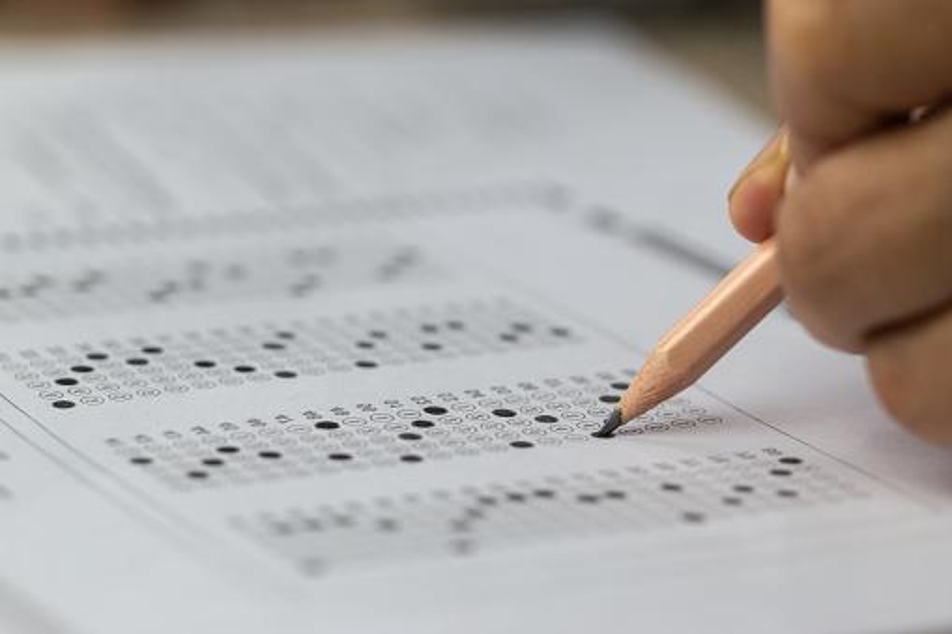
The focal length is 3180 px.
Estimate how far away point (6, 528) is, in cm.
38.3
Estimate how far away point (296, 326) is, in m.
0.466
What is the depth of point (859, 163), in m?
0.390
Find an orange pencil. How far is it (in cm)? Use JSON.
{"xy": [704, 330], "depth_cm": 41.8}
